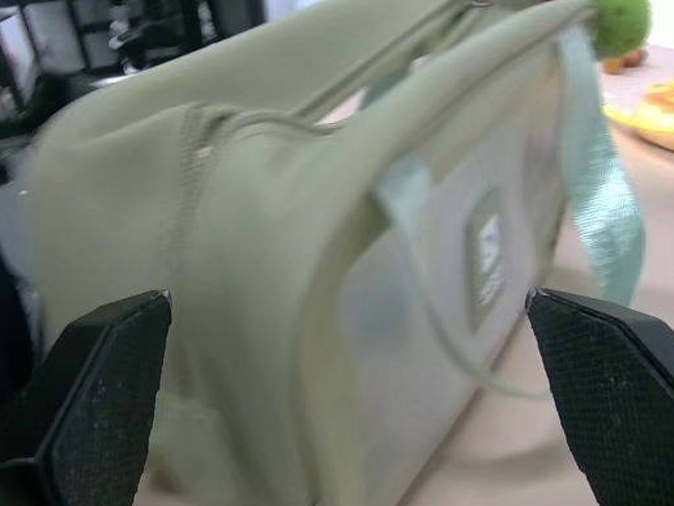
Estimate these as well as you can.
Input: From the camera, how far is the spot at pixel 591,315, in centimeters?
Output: 8.5 centimeters
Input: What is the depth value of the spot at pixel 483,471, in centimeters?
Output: 20.0 centimeters
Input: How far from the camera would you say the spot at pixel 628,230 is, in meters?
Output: 0.198 meters
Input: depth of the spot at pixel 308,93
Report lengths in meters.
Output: 0.150 meters
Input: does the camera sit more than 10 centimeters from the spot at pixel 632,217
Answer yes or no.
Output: yes
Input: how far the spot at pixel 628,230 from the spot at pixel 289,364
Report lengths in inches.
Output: 6.0 inches
